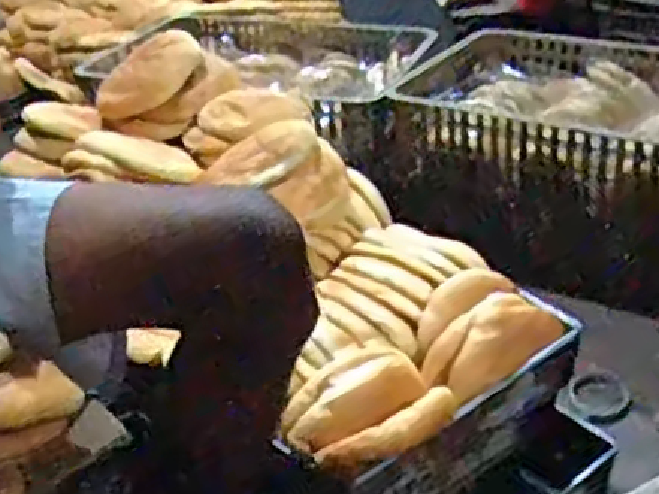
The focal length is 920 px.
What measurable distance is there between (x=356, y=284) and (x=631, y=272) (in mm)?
604

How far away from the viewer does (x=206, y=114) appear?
1.253m

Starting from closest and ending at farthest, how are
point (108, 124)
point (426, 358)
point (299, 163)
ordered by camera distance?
point (426, 358), point (299, 163), point (108, 124)

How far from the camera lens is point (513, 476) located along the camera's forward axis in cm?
97.9

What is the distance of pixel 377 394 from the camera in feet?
2.977

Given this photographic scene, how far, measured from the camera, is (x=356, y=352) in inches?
37.93

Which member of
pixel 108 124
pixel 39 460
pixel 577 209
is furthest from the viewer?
pixel 577 209

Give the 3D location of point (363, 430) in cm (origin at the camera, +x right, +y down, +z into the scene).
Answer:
(3.1, 16.8, 84.3)

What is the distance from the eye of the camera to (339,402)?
0.878 metres

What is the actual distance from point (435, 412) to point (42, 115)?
2.249 feet

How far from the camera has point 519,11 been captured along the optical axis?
1.997m

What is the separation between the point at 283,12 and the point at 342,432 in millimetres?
1594

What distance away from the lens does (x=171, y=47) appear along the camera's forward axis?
4.180 ft

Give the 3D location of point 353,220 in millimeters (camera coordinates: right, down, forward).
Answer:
(30, -34, 1166)

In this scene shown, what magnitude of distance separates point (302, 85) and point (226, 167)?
70.1 cm

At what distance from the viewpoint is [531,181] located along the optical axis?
1.473 m

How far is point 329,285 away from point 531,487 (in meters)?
0.307

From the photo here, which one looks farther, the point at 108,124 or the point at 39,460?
the point at 108,124

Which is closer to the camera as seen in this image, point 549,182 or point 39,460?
point 39,460

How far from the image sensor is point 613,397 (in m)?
1.213

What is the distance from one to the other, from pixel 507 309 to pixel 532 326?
0.032 meters

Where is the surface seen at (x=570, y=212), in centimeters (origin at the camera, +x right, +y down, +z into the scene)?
(37.6, -5.4, 145.3)

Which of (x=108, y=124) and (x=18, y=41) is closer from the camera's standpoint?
(x=108, y=124)
